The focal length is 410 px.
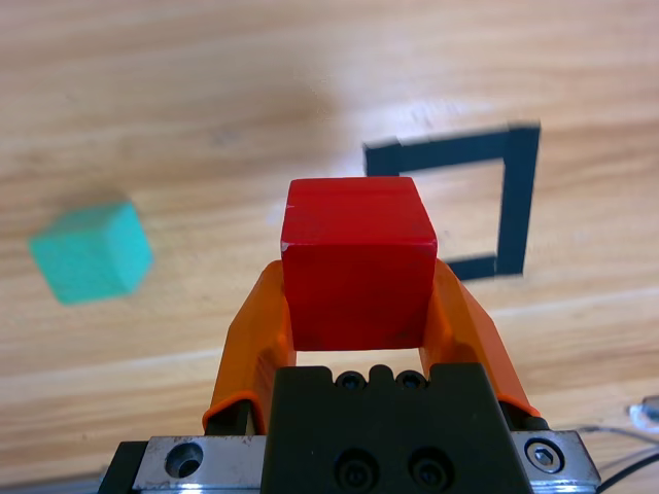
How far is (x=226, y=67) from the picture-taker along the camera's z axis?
0.679ft

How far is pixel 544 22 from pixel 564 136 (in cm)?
6.4

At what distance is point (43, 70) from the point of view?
0.202 meters

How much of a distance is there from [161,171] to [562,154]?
0.235 metres

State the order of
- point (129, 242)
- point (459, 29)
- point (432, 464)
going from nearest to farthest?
point (432, 464), point (459, 29), point (129, 242)

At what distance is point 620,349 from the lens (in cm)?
31.5

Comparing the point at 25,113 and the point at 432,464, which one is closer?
the point at 432,464

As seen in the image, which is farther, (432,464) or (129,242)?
(129,242)

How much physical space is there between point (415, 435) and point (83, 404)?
12.73 inches

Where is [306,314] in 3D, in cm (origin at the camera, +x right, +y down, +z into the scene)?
(-0.6, 1.9, 11.7)

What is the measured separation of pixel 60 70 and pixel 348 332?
0.200 meters

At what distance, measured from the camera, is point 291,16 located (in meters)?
0.198

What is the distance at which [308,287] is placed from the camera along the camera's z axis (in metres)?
0.112

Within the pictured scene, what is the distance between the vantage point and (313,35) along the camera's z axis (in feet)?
0.665

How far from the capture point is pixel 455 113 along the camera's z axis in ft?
0.737

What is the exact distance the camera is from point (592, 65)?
0.217 m

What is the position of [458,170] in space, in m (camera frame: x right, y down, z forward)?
(0.077, -0.047, 0.240)

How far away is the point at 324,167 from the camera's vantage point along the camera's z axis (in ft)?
0.768

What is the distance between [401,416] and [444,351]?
0.037 metres

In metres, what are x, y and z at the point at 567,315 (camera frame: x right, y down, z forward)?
(0.176, 0.048, 0.296)

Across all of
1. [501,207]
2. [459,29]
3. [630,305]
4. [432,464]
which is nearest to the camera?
[432,464]

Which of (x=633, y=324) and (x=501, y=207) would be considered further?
(x=633, y=324)

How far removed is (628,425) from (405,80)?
364 millimetres
